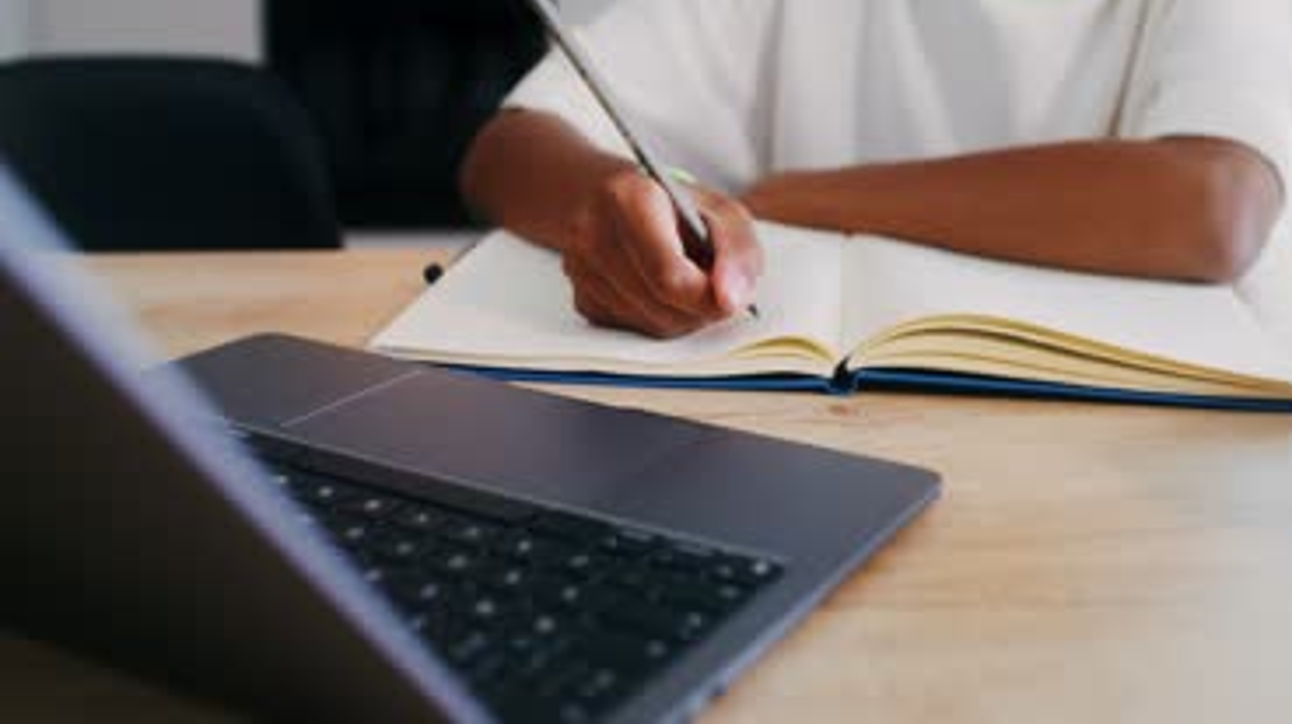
* **the open notebook seen at [870, 330] camera distance (cm):** 92
* **the white t-shirt seen at [950, 12] depth estimate (cm):** 135
* **shallower of the spot at [751, 71] and the spot at [1073, 592]:** spot at [1073, 592]
